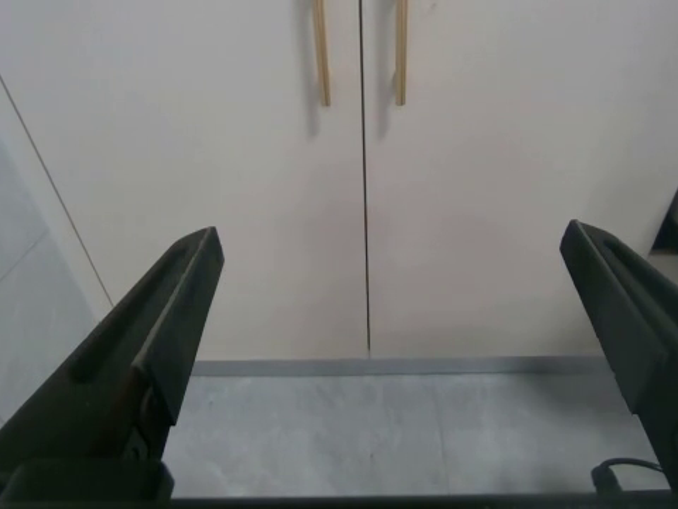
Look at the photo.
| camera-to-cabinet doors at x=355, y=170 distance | 56.6 centimeters |
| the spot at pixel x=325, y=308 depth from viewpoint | 70.9 centimeters |
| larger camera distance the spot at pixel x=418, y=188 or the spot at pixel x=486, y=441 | the spot at pixel x=486, y=441 |
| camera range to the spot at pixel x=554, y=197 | 57.5 centimeters |
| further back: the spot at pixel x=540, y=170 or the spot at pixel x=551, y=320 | the spot at pixel x=551, y=320 |
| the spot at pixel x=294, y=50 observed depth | 48.4 centimeters |
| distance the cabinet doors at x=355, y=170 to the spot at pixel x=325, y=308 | 23.9 centimeters |
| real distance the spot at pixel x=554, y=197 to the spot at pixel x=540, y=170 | 4.7 centimeters |
